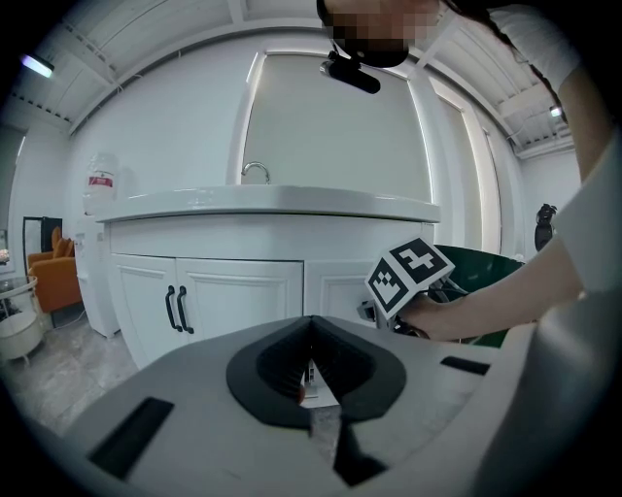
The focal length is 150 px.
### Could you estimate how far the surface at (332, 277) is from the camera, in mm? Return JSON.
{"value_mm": 294}

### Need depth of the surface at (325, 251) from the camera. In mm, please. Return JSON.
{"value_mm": 292}

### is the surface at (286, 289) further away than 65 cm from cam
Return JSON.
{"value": false}

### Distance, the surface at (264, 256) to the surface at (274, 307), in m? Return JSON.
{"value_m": 0.109}

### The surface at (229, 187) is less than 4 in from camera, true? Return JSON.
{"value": false}

